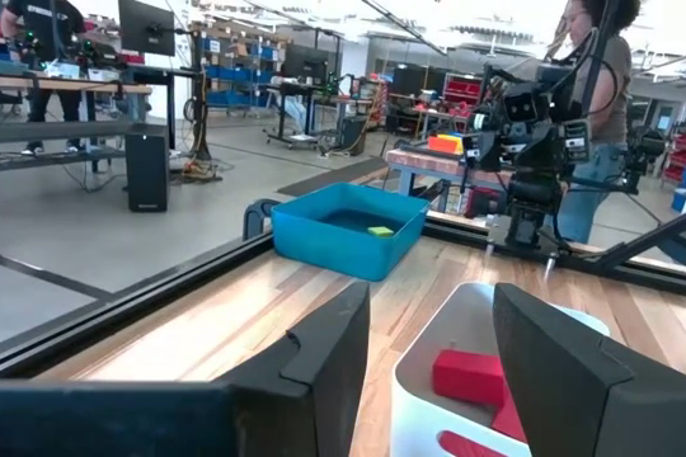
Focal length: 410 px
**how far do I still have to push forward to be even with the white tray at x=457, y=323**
0.262 m

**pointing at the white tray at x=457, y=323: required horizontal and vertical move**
right 0.045 m, down 0.171 m

